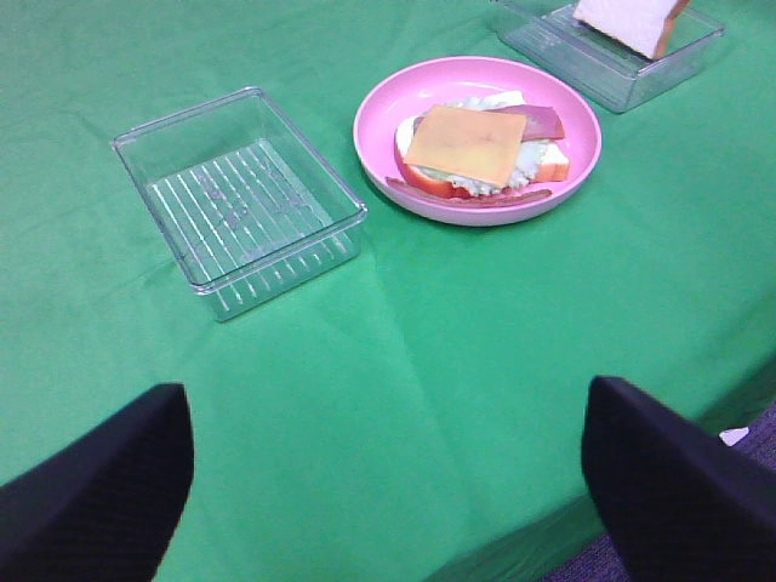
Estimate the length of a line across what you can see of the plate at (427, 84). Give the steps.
Real size ≈ 20.7 cm
Opposite edges: (354, 140), (600, 140)
Size in the image = 600 − 354 = 246 px
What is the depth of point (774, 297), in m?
0.434
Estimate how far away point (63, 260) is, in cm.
47.0
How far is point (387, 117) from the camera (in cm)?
55.4
